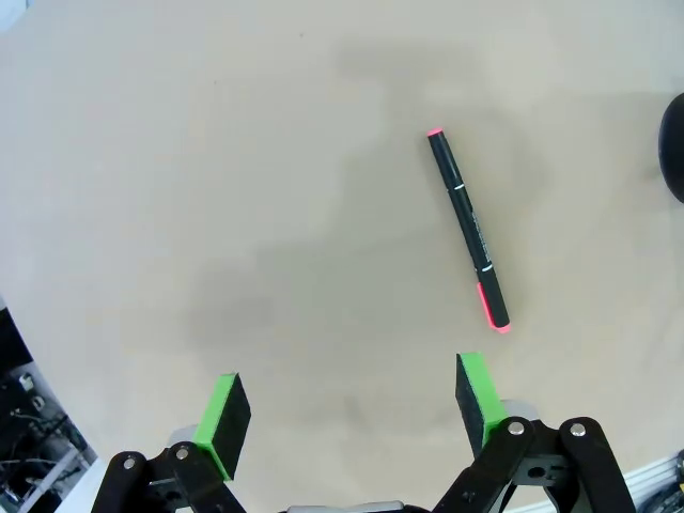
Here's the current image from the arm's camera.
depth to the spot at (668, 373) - 0.24 metres
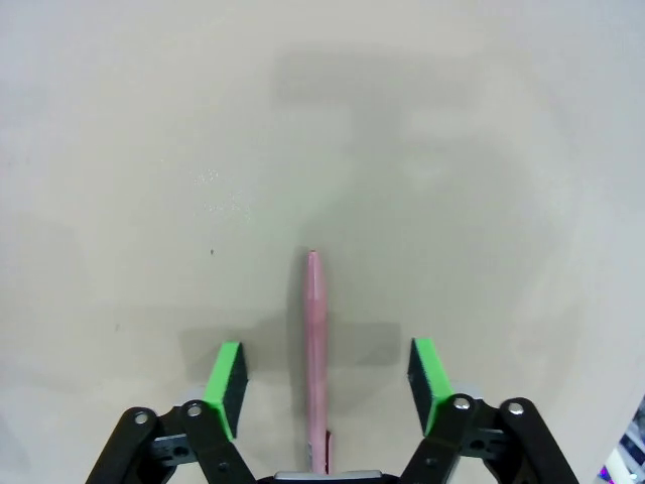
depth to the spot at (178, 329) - 0.15 metres
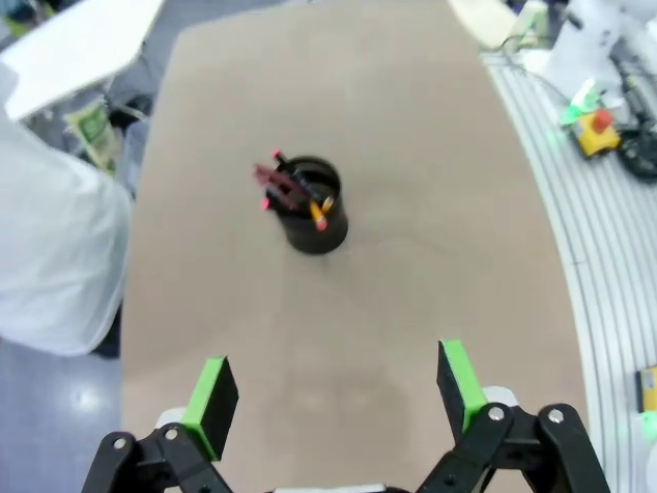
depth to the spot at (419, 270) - 0.45 metres
